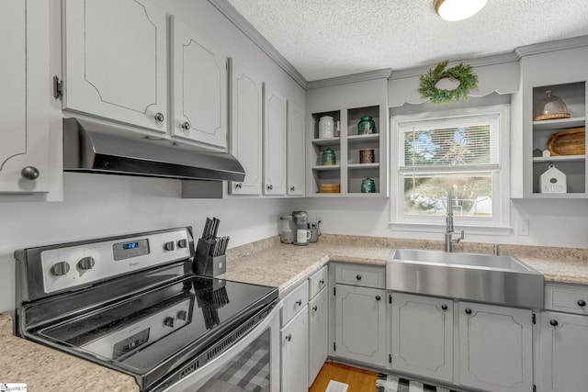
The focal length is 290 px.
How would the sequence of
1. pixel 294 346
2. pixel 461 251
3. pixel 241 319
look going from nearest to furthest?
pixel 241 319 → pixel 294 346 → pixel 461 251

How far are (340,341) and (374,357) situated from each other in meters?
0.27

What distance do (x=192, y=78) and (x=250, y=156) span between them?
583mm

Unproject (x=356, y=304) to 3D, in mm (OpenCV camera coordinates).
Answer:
(477, 822, 2205)

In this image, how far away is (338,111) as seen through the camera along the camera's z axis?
2848 millimetres

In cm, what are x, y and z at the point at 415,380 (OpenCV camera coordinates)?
(88, 133, 210)

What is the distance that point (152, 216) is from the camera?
4.82 feet

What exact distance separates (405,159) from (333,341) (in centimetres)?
170

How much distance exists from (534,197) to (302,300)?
1.80m

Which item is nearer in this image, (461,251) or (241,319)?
(241,319)

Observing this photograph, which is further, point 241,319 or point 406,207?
point 406,207

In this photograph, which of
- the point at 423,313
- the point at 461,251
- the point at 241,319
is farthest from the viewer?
the point at 461,251

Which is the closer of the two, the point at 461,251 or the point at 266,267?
the point at 266,267

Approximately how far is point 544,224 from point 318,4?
7.46 feet

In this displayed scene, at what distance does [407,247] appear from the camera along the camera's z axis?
8.42ft

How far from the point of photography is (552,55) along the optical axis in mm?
2055

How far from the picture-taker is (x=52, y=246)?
1.02m

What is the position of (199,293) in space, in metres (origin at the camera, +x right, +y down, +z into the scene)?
(-0.43, 0.45, 1.33)

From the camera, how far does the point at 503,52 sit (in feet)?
7.19

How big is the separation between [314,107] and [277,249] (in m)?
1.37

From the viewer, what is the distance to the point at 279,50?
217cm

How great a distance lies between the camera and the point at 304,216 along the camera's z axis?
2703mm

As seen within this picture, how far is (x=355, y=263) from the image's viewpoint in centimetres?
221
